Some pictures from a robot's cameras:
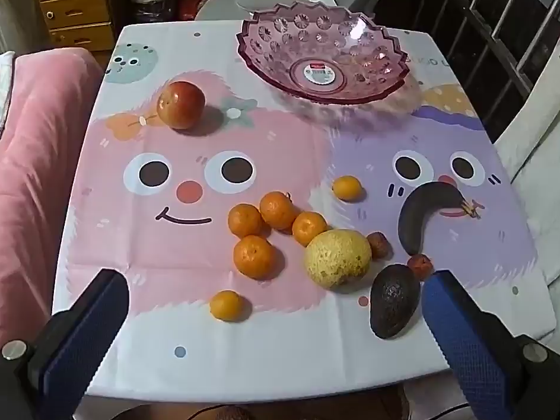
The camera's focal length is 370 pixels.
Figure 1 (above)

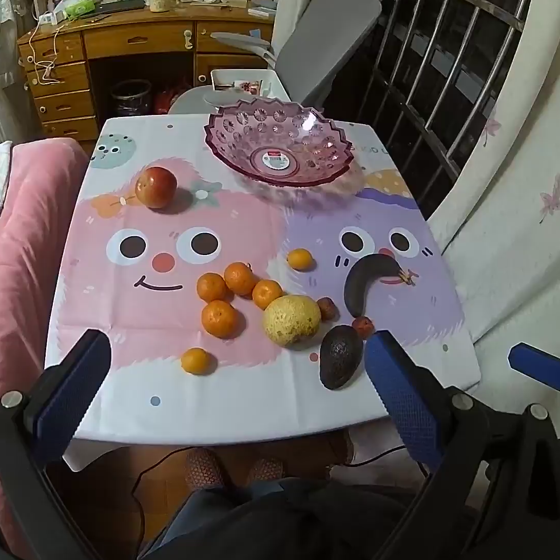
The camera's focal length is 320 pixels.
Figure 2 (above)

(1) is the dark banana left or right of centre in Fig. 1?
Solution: Right
